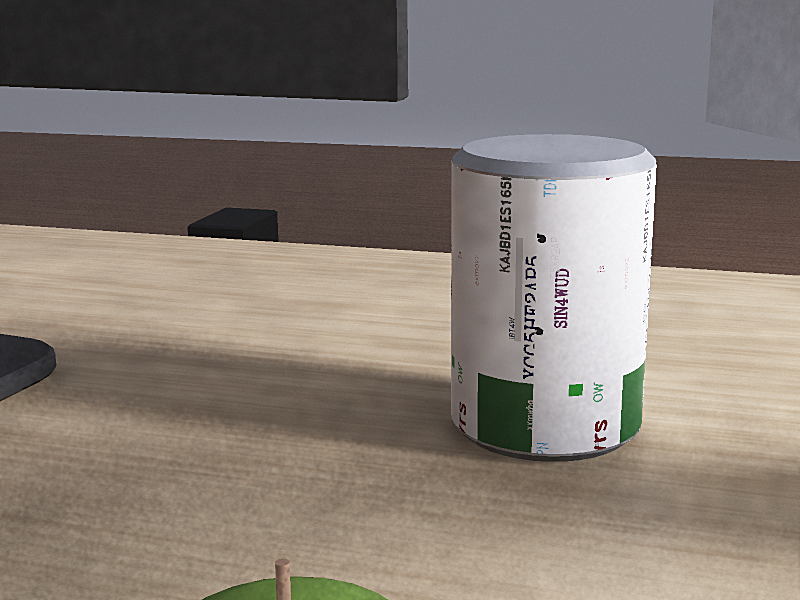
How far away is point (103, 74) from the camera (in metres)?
0.360

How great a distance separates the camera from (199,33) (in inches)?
13.47

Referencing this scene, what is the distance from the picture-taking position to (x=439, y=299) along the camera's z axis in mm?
607

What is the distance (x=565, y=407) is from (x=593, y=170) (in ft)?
0.279

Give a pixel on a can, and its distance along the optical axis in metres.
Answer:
[550,293], 0.386 metres

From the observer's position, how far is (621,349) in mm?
400

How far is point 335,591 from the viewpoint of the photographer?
206mm

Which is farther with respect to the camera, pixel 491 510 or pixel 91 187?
pixel 91 187

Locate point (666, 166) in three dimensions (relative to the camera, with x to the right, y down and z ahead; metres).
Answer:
(1.050, -0.526, 4.407)

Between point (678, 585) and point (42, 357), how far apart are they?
0.976 feet

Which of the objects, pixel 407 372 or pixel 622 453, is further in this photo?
pixel 407 372

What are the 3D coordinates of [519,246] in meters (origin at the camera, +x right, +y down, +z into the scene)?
(0.041, -0.018, 0.384)

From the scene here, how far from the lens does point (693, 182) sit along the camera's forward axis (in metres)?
4.086

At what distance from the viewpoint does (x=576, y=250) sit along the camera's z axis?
382 millimetres

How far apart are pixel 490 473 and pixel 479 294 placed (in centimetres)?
6.4

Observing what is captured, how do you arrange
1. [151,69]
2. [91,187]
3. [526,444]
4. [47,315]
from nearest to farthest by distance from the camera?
1. [151,69]
2. [526,444]
3. [47,315]
4. [91,187]

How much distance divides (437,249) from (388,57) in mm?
2856

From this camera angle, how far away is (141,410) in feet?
1.510
